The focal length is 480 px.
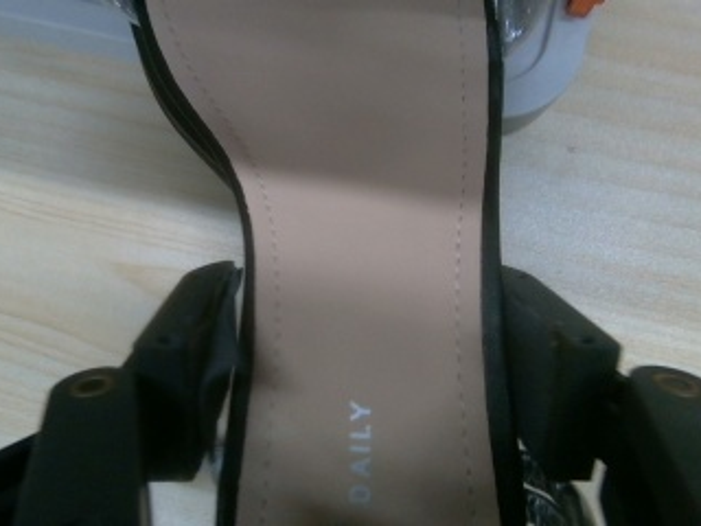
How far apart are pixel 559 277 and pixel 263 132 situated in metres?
0.09

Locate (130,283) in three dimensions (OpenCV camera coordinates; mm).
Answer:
(-63, 6, 132)

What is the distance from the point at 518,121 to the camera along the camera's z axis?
0.419 feet

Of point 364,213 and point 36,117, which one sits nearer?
point 364,213

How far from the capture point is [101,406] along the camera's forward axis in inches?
2.31

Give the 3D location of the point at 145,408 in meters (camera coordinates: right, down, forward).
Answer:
(-0.029, 0.021, 0.065)

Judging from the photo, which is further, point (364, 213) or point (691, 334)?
point (691, 334)

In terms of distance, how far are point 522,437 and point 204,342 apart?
0.178 ft

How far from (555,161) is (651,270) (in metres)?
0.04

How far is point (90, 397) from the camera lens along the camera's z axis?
0.06 meters

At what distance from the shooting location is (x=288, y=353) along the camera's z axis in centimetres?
8.0

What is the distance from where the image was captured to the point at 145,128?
0.13 m

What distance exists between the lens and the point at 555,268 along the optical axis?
0.433ft

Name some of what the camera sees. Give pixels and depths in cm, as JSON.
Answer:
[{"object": "black sandal", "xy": [362, 220], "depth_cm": 8.5}]

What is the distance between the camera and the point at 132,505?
0.05m

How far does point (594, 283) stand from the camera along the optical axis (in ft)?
0.43

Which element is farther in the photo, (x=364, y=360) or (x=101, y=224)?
(x=101, y=224)

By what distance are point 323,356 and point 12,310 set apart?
107 mm
